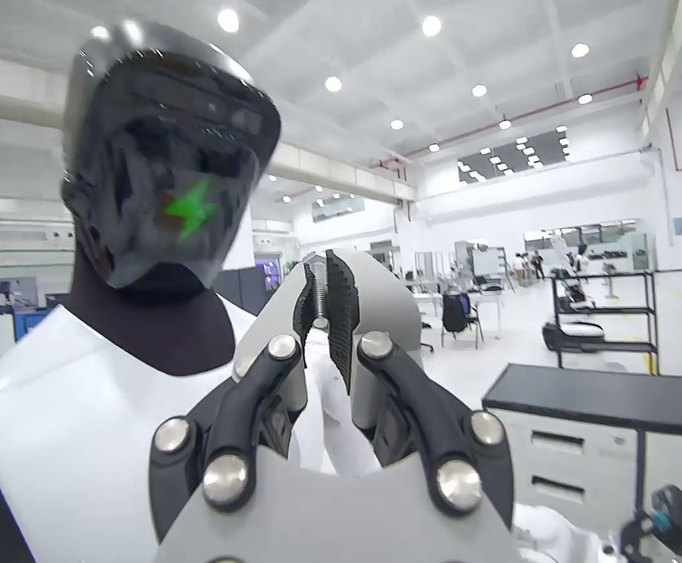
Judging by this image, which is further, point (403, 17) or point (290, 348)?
point (403, 17)

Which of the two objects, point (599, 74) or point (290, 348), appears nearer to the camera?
point (290, 348)

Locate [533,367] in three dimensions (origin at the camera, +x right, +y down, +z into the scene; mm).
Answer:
(662, 305, 1063)

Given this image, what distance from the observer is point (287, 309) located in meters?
0.104

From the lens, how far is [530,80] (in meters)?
4.640

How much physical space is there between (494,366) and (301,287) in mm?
3933

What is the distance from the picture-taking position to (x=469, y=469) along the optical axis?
0.194 ft

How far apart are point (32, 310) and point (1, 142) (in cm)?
247.8

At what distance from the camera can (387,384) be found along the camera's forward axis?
3.22 inches

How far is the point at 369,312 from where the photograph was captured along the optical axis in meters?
0.099

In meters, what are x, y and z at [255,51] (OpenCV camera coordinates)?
(-1.155, -2.969, 3.818)

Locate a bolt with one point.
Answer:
[316,290]

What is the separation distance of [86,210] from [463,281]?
576.7 cm

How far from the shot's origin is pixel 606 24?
3.448 metres

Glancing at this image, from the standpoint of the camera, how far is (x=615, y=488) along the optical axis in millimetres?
667

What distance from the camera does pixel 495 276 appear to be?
5581 mm

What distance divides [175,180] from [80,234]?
3.62 inches

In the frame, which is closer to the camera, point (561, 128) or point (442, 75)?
point (442, 75)
